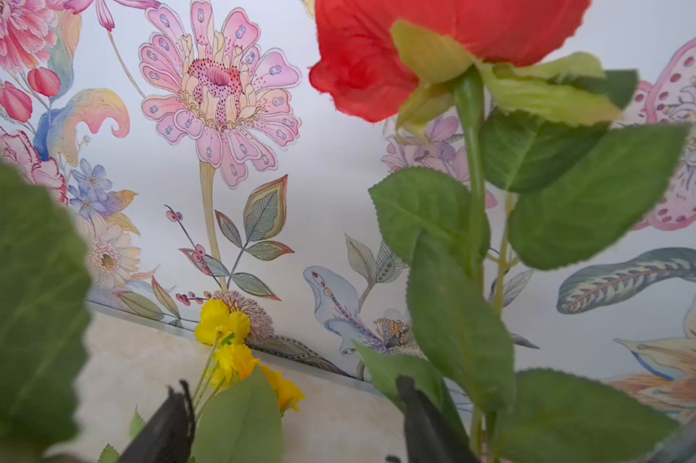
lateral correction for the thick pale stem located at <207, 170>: left
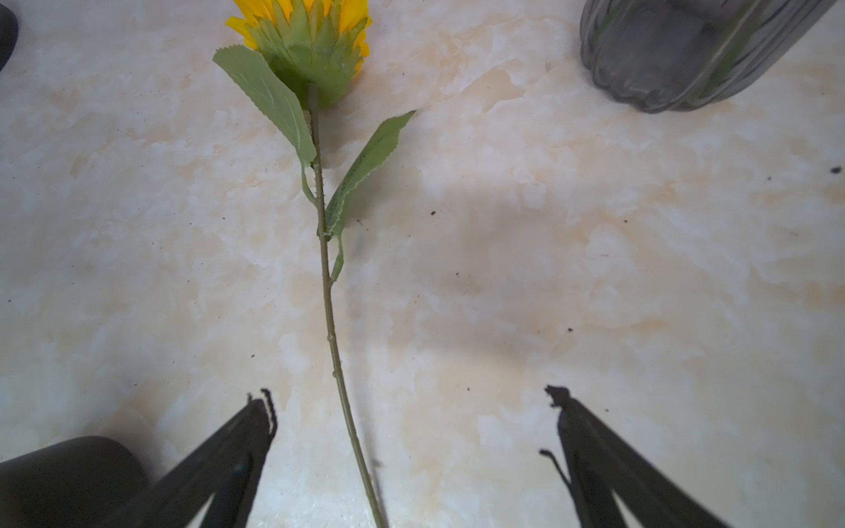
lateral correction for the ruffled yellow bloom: left
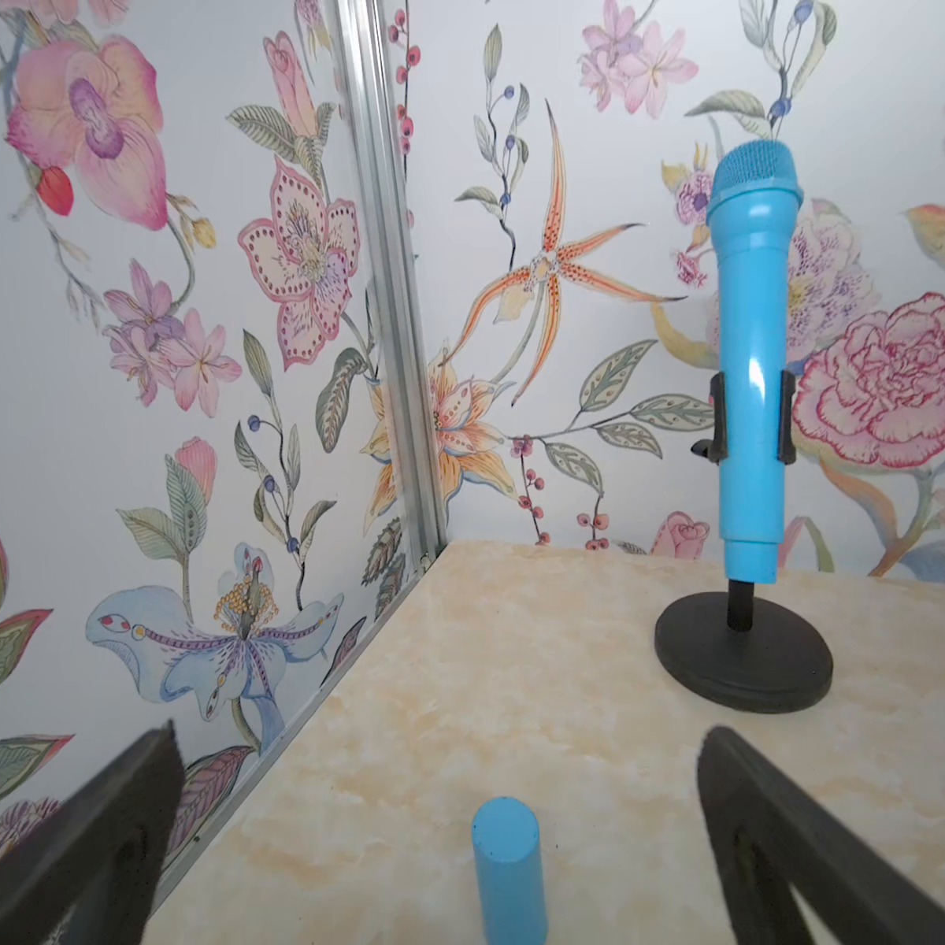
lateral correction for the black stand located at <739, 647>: right
